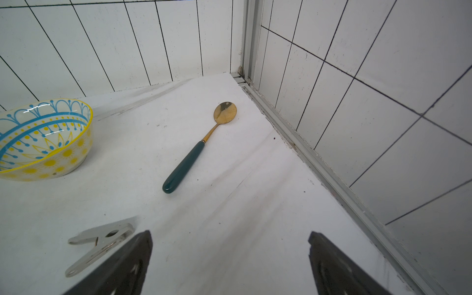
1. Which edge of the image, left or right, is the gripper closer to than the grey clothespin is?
right
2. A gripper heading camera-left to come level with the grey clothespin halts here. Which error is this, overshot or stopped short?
stopped short
